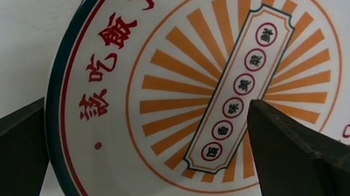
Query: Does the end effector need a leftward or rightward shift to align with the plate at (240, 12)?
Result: Right for the plate at (240, 12).
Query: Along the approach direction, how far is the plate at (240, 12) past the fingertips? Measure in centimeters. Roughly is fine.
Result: Something like 4 centimeters.
